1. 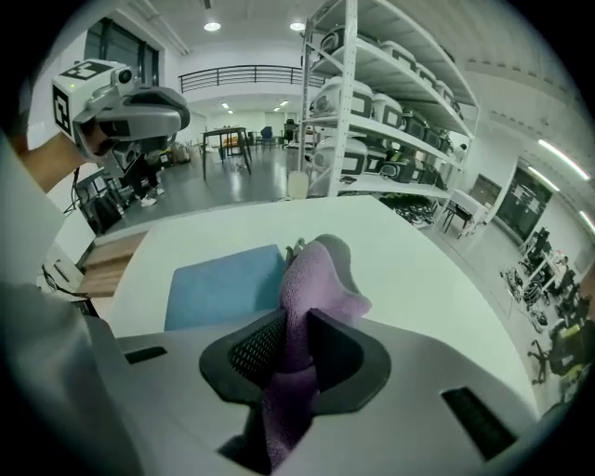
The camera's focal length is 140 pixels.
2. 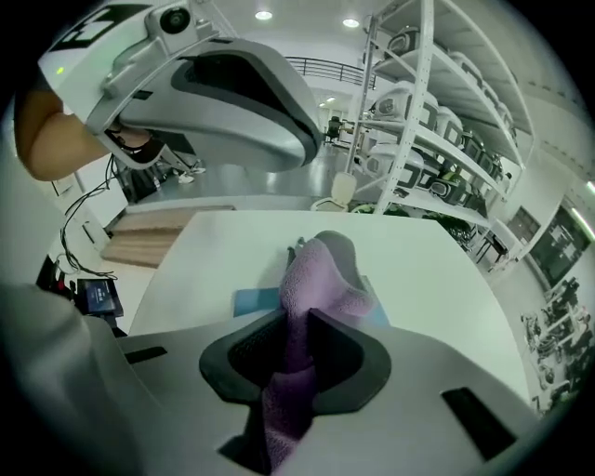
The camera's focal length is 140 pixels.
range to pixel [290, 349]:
9 cm
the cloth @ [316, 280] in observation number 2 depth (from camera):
11 cm
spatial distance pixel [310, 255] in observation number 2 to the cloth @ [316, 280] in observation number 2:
2 cm
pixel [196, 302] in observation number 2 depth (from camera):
13 cm
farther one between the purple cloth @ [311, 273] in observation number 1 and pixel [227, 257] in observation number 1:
pixel [227, 257] in observation number 1
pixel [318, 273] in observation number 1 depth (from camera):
12 cm
